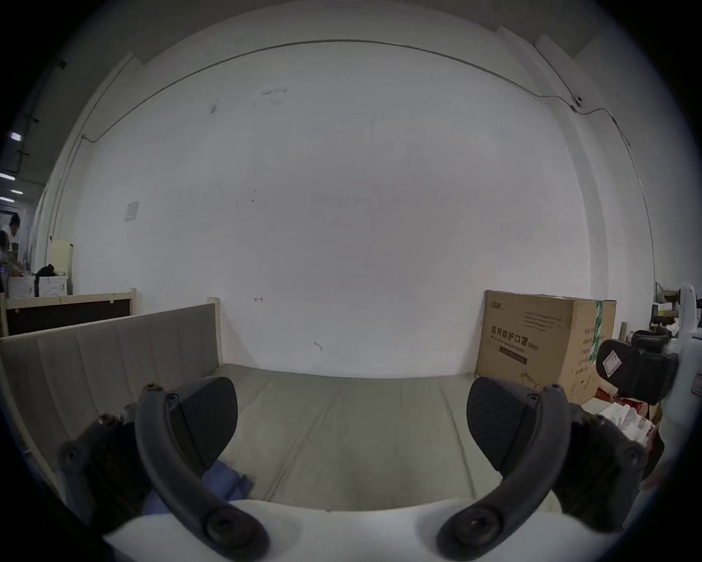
Q: Not the pixel distance, the real one: how far is the point at (456, 405) from the point at (381, 178)? Reply in plain English.
A: A string stretched from the point at (456, 405) to the point at (381, 178) would measure 1157mm.
Q: which one closer to camera, the point at (381, 178) or the point at (456, 405)? Reply in plain English.
A: In the comparison between the point at (381, 178) and the point at (456, 405), the closer to the camera is the point at (456, 405).
Q: Please tell me the depth of the point at (234, 344) as seen from the camera. Reply in plain English.
A: The depth of the point at (234, 344) is 1030mm.
Q: camera to the point at (240, 214) distance pls
Reply in plain English.
A: Measured from the camera, the point at (240, 214) is 1023mm away.
